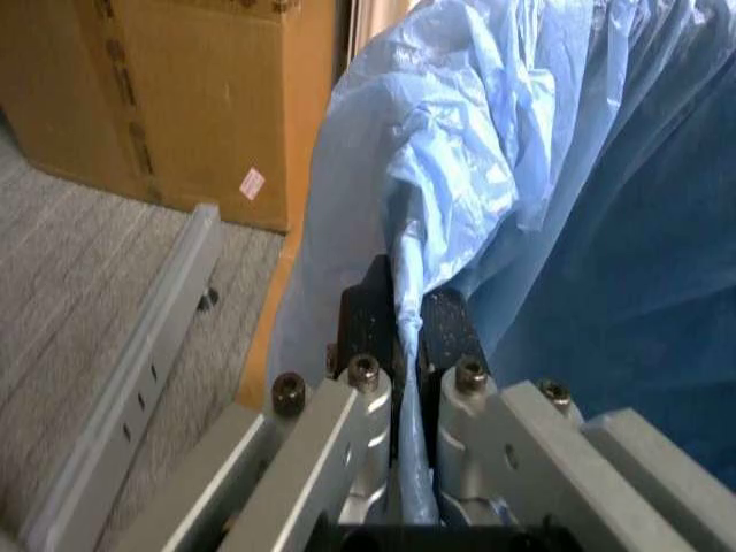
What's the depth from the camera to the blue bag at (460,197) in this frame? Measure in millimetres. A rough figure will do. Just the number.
117
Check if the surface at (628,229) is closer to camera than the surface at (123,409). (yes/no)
Yes
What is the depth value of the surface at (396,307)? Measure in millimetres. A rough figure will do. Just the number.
104
